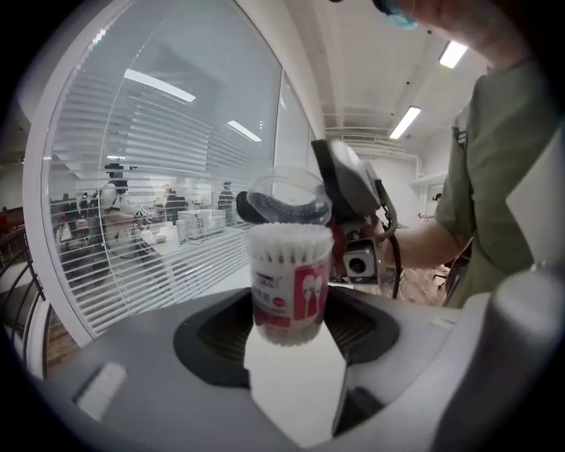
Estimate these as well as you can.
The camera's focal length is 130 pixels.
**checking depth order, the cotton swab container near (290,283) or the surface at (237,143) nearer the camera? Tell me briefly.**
The cotton swab container near (290,283) is closer to the camera.

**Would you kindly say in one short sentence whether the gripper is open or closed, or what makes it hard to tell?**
I can't tell for certain, because the tub blocks the view between the gripper's fingers.

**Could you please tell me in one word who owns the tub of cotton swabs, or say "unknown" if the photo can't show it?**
Unknown

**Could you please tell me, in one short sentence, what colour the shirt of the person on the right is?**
The shirt is green.

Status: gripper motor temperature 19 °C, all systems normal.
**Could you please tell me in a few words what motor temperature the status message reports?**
19 °C

